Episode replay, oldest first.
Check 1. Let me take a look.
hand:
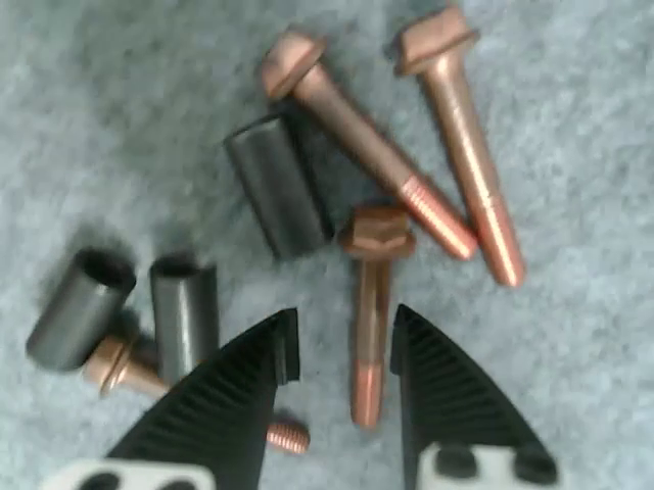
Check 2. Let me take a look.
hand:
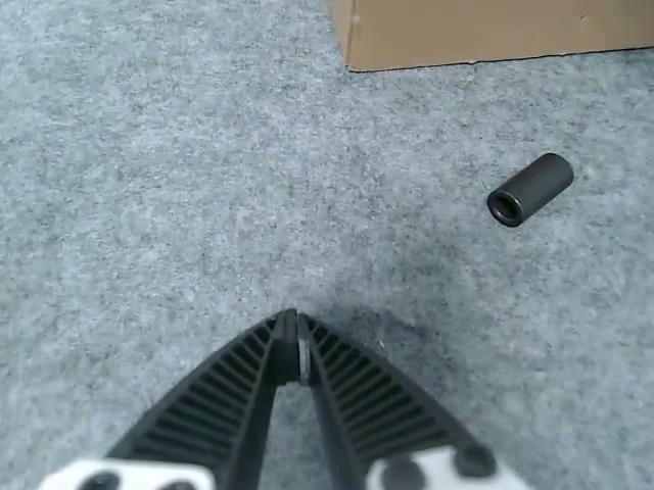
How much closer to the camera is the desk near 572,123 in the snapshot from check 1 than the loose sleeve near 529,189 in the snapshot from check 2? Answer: 6.9 centimetres
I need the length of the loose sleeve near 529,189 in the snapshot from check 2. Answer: 3.8 centimetres
